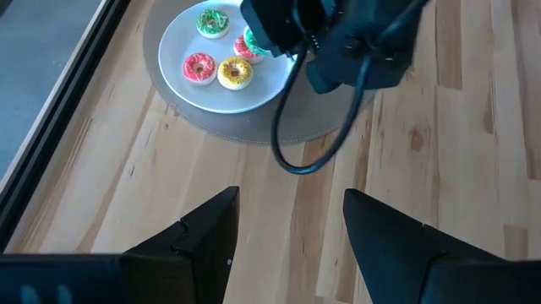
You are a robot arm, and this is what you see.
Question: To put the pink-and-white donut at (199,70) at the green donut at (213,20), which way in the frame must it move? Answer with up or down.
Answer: Up

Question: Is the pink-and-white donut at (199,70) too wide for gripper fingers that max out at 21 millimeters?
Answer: Yes

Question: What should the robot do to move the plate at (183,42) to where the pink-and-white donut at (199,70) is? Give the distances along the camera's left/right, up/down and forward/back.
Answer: 32 millimeters right, 50 millimeters down, 23 millimeters back

